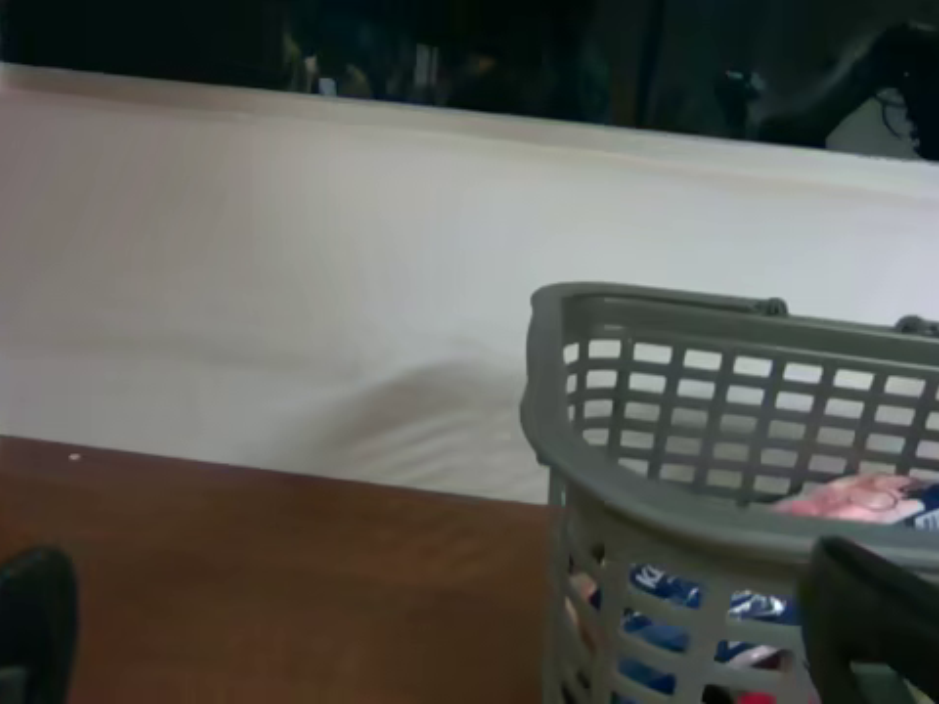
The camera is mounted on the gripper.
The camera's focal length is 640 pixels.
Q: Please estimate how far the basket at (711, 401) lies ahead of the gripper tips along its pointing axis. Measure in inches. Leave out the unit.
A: 13.1
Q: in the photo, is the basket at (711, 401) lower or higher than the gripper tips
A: higher
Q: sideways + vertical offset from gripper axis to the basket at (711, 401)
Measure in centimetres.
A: right by 16.9, down by 16.5
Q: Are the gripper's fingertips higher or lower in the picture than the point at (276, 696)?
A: higher
